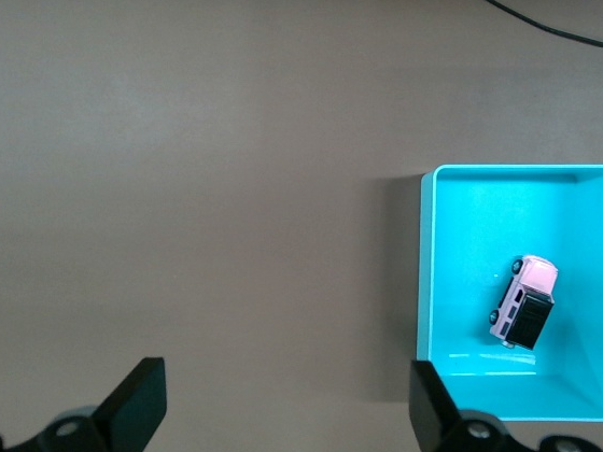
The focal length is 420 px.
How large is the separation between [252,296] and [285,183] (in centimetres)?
16.0

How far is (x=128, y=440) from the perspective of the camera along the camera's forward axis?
0.124 meters

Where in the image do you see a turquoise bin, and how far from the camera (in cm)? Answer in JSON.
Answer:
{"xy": [428, 270], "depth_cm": 47.1}

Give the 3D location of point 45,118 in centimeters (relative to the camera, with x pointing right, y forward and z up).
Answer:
(-33.3, 55.1, 14.0)

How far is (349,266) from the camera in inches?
21.85

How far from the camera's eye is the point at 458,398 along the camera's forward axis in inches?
20.27

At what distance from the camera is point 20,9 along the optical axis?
533mm

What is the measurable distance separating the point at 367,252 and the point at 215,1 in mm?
372

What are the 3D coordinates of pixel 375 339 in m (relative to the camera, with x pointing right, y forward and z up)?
(0.101, 0.568, -0.155)

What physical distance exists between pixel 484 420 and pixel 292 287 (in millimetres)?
458

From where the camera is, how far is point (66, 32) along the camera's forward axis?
533mm

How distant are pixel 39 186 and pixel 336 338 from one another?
44.7cm

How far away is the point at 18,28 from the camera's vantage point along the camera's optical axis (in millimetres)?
536

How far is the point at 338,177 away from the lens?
53.7 centimetres

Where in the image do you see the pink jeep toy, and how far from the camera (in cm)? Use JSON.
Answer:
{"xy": [524, 302], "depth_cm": 51.0}

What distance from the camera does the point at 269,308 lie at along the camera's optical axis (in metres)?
0.570
